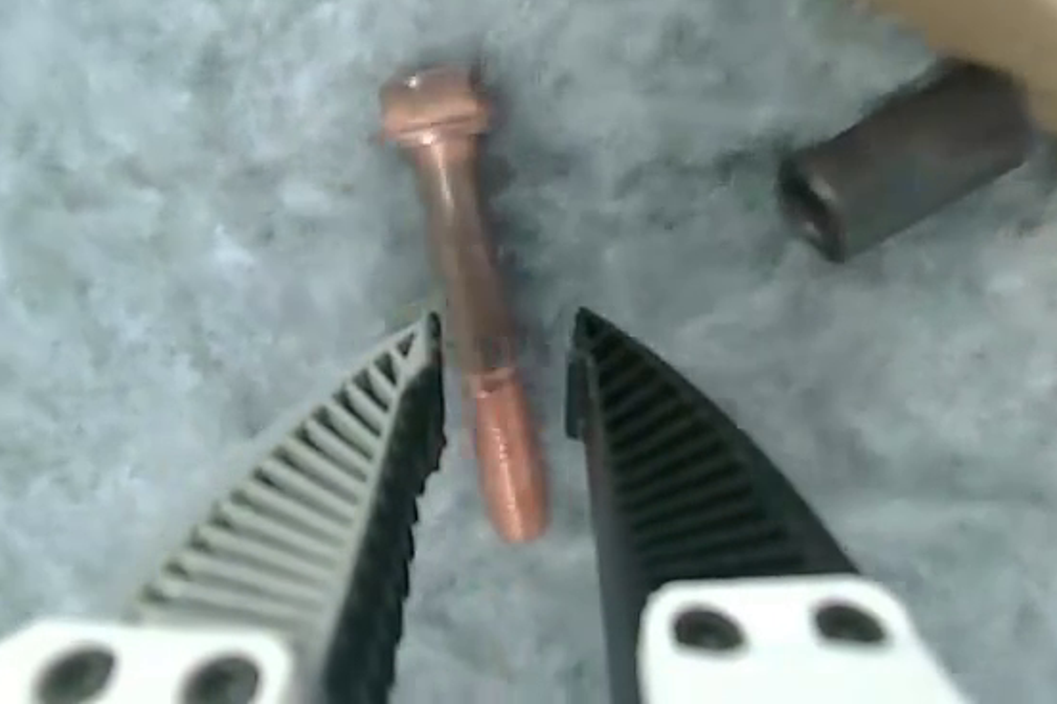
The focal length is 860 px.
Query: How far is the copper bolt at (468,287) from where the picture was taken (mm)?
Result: Approximately 122 millimeters
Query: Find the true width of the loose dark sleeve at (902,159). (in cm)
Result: Approximately 1.7 centimeters
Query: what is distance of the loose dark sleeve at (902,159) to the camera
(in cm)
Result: Approximately 12.0 centimeters
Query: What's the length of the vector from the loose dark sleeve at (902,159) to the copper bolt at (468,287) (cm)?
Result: Approximately 6.3 centimeters
